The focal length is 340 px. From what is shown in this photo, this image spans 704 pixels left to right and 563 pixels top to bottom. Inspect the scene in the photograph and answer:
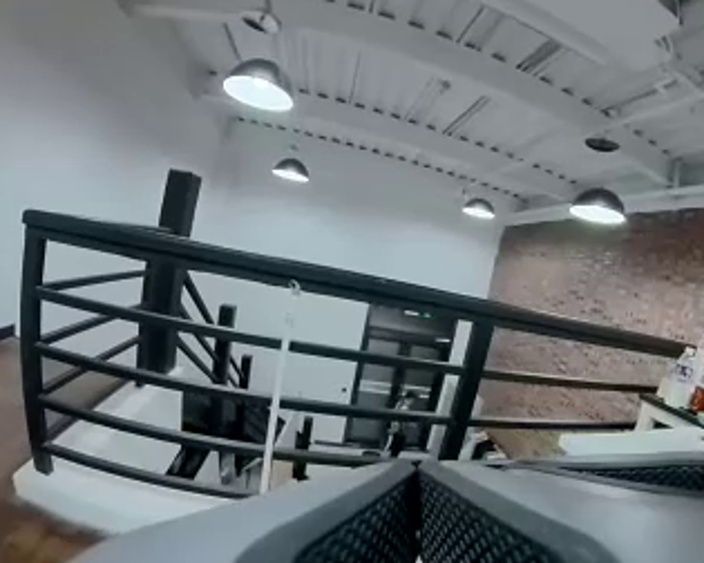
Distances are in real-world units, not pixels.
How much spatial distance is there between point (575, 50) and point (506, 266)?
5.04m

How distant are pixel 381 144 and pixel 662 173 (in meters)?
4.25

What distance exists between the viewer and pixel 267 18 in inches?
76.90

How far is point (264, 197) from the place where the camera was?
591.3 cm

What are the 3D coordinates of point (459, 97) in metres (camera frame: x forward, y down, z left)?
(3.401, -2.084, -1.132)

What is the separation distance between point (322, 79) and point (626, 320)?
4.65 metres

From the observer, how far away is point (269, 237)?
5964mm

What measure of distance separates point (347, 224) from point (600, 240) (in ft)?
13.59

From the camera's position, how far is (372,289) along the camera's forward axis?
3.039ft

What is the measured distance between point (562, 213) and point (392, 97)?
3.20m

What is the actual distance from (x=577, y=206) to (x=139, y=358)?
3487 millimetres

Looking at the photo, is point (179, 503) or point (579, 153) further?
point (579, 153)

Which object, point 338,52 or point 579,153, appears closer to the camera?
point 338,52

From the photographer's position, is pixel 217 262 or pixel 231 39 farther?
pixel 231 39

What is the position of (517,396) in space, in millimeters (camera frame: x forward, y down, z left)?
(4990, 1935, -2734)

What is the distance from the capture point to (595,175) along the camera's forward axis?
13.377 feet

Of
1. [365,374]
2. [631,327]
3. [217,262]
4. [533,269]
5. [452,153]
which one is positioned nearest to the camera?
[217,262]

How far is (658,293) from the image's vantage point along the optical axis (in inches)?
109.81

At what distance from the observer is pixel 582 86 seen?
2390 mm

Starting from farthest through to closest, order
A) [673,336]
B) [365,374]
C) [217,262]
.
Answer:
[365,374] → [673,336] → [217,262]

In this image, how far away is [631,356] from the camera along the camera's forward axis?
2.99m

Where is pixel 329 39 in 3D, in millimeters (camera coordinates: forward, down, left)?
(2440, -1944, 234)

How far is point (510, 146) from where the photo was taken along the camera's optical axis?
421.6cm
